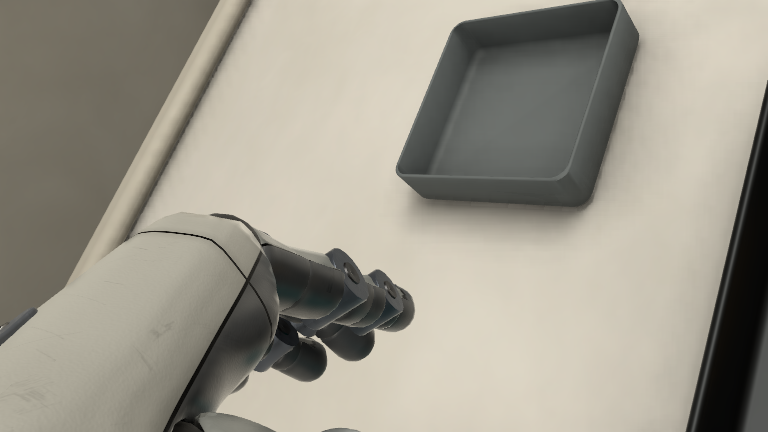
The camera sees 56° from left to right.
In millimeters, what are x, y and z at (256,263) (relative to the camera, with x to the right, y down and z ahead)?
(-24, 9, 134)

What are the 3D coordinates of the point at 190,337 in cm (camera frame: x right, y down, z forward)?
(-2.8, 1.8, 10.5)

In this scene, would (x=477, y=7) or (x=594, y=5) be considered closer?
(x=594, y=5)

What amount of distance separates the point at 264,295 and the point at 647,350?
0.279 m

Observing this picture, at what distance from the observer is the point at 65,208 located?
165.0cm

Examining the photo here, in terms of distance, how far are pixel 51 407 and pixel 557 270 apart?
356 millimetres

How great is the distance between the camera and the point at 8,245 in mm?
1565

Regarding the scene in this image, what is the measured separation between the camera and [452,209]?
1.579ft

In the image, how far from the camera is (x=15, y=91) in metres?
1.557

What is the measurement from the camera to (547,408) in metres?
0.373

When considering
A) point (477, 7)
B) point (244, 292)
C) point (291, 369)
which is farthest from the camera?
point (477, 7)

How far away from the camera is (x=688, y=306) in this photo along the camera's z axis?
0.355 meters

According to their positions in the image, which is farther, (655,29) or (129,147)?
(129,147)

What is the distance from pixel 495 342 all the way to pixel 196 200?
1.239 feet

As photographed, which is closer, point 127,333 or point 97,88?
point 127,333

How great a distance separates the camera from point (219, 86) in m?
0.772

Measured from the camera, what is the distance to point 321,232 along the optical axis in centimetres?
55.2

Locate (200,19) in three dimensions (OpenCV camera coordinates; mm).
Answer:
(-481, -516, 1879)

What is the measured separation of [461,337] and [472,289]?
0.031 metres

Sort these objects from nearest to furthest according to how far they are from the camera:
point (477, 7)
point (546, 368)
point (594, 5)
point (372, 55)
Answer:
point (546, 368) < point (594, 5) < point (477, 7) < point (372, 55)

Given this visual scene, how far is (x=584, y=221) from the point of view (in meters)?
0.415

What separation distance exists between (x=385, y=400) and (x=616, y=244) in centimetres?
16.6

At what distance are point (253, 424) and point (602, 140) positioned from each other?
1.175 ft
